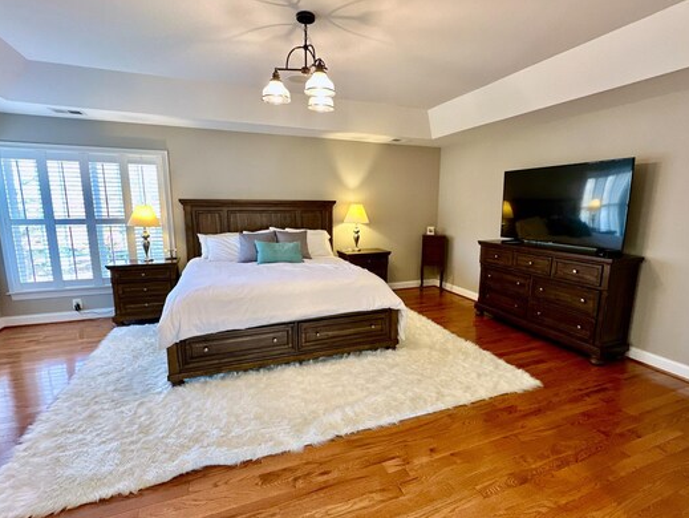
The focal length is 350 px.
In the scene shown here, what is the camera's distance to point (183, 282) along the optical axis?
326 centimetres

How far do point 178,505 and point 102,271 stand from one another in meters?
3.68

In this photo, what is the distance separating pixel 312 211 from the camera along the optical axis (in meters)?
5.19

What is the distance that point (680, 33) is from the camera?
2.32 metres

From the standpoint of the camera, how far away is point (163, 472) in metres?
1.91

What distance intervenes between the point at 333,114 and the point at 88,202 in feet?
10.4

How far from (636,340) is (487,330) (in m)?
1.35

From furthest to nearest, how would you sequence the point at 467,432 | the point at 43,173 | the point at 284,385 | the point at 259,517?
the point at 43,173, the point at 284,385, the point at 467,432, the point at 259,517

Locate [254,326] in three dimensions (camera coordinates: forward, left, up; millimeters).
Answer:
(2939, 749, -562)

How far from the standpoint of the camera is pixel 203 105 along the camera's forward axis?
403 centimetres

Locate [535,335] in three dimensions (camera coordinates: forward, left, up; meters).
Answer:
(3.81, -2.12, -0.85)

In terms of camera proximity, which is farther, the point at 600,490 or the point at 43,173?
the point at 43,173

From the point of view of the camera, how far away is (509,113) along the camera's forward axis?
3737 millimetres

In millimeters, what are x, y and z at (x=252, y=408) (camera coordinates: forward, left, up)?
(2458, 639, -1049)

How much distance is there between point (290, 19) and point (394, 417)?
2.94 metres

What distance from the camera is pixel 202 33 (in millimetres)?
2831

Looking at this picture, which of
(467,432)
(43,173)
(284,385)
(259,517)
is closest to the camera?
(259,517)

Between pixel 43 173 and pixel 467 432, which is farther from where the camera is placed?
pixel 43 173

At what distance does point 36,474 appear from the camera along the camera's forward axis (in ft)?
6.25

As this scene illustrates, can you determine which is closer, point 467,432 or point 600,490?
point 600,490

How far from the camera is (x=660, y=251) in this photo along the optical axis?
306cm

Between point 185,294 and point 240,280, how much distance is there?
1.49ft

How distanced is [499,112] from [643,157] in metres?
1.41
